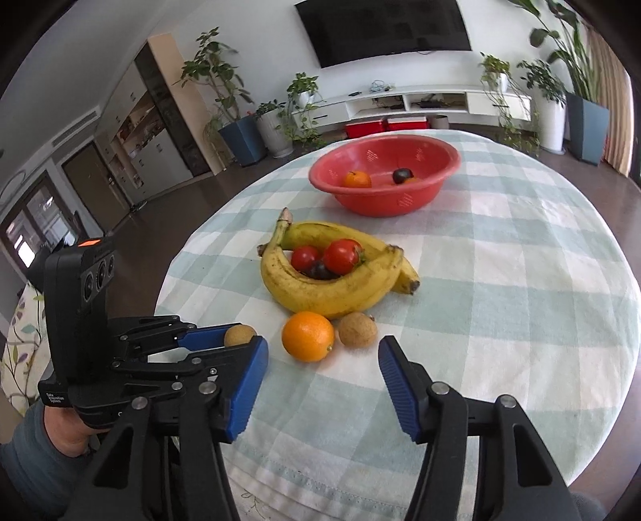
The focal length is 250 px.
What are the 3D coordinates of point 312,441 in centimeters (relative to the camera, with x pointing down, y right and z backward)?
(10.9, -0.6, -13.9)

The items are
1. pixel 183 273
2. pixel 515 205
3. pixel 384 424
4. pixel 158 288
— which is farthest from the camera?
pixel 158 288

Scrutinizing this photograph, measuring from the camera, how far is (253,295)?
0.258 m

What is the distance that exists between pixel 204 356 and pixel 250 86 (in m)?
2.813

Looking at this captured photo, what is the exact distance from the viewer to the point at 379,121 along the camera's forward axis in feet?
5.847

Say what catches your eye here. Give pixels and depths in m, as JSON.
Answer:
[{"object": "dark fruit", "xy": [402, 176], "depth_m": 0.301}, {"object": "orange", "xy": [308, 336], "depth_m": 0.165}, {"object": "round table", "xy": [520, 280], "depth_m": 0.166}]

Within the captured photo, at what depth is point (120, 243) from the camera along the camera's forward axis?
2.854 metres

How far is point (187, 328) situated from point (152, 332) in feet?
0.105

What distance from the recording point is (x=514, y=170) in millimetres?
273

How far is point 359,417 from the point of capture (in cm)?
14.4

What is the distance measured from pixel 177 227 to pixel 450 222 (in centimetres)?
242.4

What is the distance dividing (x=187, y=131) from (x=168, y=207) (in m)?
1.062

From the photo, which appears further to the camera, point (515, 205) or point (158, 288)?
point (158, 288)

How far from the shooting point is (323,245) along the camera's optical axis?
0.793ft

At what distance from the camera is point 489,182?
10.59 inches

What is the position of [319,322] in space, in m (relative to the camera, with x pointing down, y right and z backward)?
(0.031, -0.002, -0.171)

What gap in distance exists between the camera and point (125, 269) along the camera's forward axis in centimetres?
201.5

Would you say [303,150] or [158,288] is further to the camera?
[303,150]
